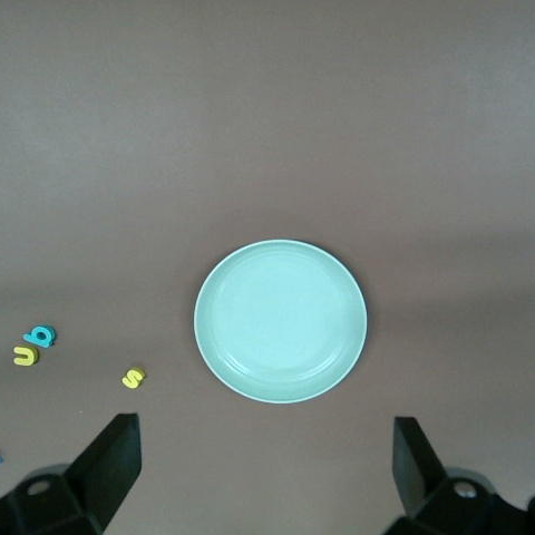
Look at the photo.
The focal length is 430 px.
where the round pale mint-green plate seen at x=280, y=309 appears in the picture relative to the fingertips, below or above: above
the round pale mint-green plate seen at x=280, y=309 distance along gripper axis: 34.7 centimetres
